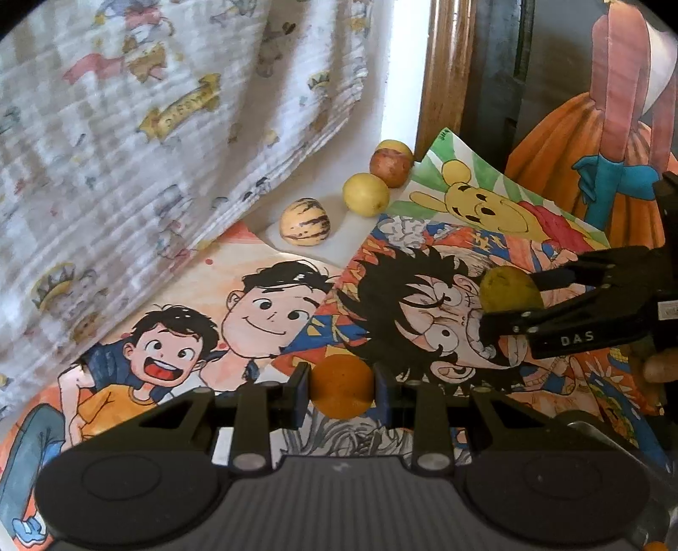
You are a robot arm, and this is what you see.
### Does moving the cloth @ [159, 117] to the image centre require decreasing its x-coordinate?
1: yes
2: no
2

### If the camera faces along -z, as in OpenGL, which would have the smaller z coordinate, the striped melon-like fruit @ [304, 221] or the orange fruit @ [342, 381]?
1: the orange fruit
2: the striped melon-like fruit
2

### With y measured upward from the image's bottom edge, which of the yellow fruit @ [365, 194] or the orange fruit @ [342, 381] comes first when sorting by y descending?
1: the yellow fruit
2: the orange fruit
1

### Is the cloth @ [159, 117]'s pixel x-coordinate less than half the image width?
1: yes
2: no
1

